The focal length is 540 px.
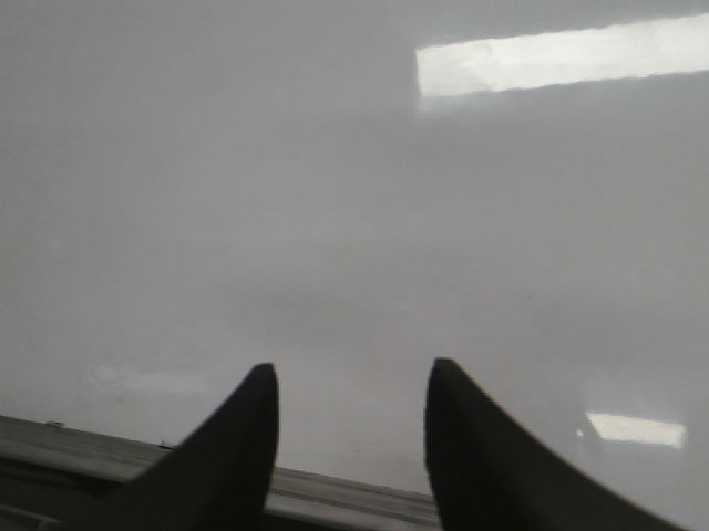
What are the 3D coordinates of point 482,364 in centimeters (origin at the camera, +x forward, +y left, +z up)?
(24.1, -5.5, -4.9)

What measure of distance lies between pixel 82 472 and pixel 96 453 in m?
0.011

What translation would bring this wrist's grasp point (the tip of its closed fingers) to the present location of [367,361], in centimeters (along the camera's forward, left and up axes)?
(13.6, -0.3, -1.8)

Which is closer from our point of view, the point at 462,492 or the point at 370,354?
the point at 462,492

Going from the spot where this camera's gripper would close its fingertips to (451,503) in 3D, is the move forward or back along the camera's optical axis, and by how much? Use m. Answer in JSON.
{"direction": "back", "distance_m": 0.021}

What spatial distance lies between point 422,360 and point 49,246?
216mm

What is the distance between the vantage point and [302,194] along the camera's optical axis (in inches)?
10.47

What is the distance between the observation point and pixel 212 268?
0.907 ft

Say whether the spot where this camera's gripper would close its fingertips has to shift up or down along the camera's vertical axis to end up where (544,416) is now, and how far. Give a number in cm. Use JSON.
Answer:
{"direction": "down", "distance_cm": 3.8}

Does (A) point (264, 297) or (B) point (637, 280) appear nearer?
(B) point (637, 280)

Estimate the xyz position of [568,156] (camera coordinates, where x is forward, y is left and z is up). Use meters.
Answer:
(0.234, -0.090, 0.042)

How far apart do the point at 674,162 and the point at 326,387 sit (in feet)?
0.591

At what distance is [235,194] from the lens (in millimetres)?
276

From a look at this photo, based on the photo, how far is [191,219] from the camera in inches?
11.07

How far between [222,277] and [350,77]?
0.386ft

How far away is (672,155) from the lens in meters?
0.224

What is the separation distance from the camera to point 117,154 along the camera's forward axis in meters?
0.297

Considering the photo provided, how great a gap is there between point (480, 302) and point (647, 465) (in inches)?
3.68

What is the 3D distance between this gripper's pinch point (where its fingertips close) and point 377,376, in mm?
138

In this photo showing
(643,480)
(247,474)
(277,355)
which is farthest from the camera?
(277,355)

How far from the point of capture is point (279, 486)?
24.8 cm

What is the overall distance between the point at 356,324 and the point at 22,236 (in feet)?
0.661

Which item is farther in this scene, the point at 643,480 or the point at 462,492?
the point at 643,480

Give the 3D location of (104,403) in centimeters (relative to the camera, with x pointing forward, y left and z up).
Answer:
(28.5, 13.3, -7.8)

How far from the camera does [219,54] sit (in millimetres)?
284

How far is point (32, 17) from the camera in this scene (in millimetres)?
319

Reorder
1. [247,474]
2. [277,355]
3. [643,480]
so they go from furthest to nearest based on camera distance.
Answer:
1. [277,355]
2. [643,480]
3. [247,474]
